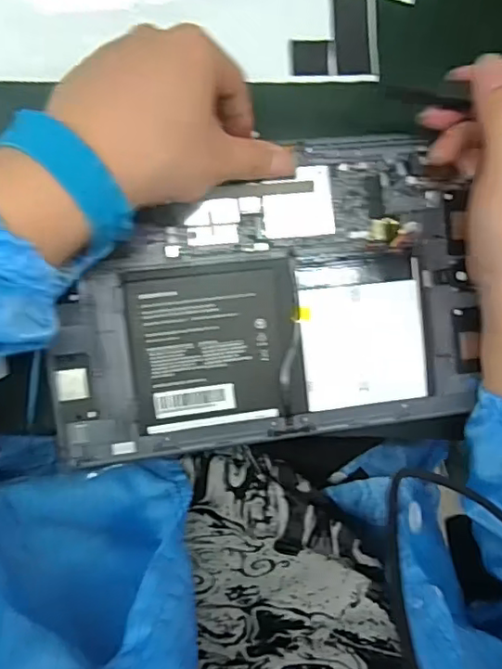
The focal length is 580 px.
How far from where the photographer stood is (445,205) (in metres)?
0.35

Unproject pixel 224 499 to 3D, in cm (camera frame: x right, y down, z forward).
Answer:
(-1.7, 10.5, 36.3)

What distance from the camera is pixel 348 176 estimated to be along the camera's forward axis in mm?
339

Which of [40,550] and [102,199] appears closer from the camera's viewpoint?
[102,199]

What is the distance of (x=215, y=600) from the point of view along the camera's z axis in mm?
285

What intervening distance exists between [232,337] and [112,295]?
69 mm

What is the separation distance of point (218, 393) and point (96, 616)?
0.13 metres

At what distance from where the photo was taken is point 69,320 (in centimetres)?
32.1

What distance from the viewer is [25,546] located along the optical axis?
274mm

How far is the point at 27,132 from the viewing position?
248mm

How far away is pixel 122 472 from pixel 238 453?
0.11 metres

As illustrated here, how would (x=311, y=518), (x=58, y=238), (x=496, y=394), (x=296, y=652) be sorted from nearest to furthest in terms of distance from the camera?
1. (x=296, y=652)
2. (x=58, y=238)
3. (x=496, y=394)
4. (x=311, y=518)

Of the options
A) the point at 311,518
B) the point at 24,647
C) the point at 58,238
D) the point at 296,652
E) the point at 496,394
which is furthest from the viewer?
the point at 311,518

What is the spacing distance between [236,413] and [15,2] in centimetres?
25.8

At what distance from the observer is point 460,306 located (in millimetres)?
347

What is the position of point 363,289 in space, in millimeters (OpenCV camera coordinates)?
(66, -26, 339)

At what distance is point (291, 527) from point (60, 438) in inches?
5.77

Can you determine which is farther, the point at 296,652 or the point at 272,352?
the point at 272,352

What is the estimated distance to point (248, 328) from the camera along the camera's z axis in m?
0.33

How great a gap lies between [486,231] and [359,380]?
0.354 feet

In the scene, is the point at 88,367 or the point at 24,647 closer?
the point at 24,647

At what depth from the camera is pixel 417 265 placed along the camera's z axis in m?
0.34

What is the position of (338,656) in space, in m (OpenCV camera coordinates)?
(0.037, 0.136, 0.233)
